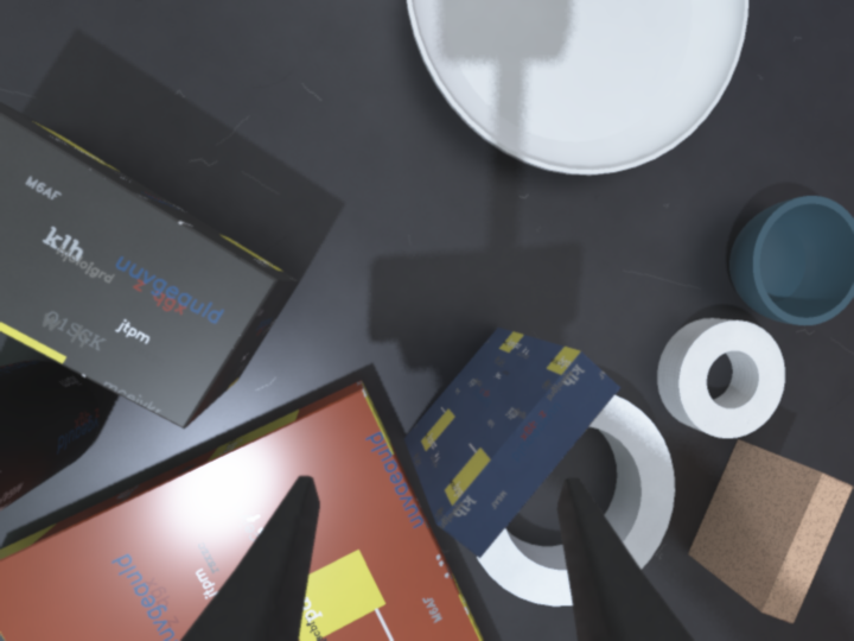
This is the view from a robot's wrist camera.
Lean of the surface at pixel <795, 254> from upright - 90°
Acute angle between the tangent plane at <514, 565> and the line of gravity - 90°
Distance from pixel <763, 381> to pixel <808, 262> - 8 centimetres
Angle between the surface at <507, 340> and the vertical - 0°
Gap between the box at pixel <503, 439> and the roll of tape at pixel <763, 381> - 8 centimetres
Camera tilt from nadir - 10°
